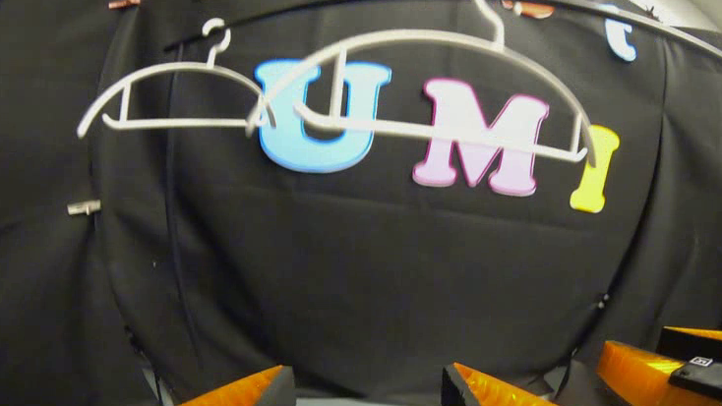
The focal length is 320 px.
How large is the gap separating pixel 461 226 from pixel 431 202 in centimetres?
11.4

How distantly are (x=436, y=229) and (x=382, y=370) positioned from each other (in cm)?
55.9

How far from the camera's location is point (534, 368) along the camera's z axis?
96.9 cm

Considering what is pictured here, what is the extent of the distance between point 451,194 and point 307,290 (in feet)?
1.620

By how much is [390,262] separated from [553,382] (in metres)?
1.003

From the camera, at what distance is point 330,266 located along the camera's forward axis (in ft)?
2.702

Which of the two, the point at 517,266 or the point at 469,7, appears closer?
the point at 469,7

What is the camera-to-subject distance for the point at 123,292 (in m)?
0.759

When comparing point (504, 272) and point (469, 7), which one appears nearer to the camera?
point (469, 7)

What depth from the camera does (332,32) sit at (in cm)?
70.5

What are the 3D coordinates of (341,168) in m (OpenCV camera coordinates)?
(-0.047, -0.097, 0.768)

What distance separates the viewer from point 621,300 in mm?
861

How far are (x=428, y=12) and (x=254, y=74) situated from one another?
49.6cm

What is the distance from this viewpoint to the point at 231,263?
0.836m

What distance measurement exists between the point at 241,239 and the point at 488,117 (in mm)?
759

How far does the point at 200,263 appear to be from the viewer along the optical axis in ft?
2.762

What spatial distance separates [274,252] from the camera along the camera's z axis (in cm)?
82.2

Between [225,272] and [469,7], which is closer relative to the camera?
[469,7]

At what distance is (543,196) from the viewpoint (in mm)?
789

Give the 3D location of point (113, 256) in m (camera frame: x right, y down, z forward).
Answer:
(-0.769, 0.166, 0.740)

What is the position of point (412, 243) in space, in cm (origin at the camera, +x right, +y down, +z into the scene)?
(13.5, 11.9, 80.6)
